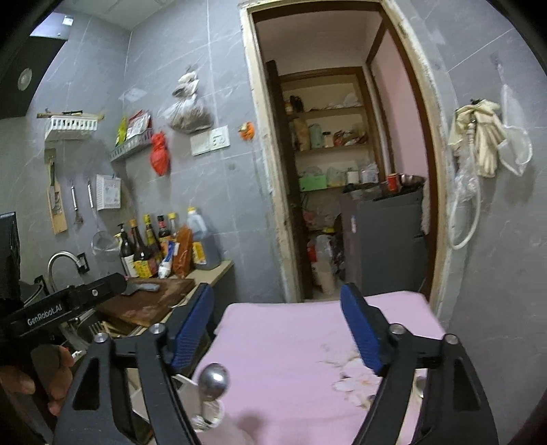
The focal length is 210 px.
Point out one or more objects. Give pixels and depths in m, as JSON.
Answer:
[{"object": "ladle", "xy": [213, 379], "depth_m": 0.165}]

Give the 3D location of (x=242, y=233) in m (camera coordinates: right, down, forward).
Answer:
(-0.129, 0.010, 0.836)

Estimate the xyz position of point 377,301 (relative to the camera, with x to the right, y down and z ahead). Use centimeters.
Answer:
(24.1, 16.5, 43.0)

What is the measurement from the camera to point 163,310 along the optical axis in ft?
1.618

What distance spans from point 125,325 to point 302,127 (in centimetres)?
200.4

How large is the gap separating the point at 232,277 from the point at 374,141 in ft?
5.539

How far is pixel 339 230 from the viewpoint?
1.690 meters

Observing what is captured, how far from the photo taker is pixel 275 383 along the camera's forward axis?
0.284 metres

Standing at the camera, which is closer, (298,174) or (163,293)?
(163,293)

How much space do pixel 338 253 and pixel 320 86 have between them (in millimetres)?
1677

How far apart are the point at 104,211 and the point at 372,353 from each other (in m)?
1.060

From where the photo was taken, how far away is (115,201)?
0.748m

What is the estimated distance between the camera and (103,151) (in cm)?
71.1

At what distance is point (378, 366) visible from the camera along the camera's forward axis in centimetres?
6.2

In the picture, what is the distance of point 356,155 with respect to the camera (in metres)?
1.882

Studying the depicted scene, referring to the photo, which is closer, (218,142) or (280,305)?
(280,305)

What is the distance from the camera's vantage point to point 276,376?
11.76 inches

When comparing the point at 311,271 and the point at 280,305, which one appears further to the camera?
the point at 311,271
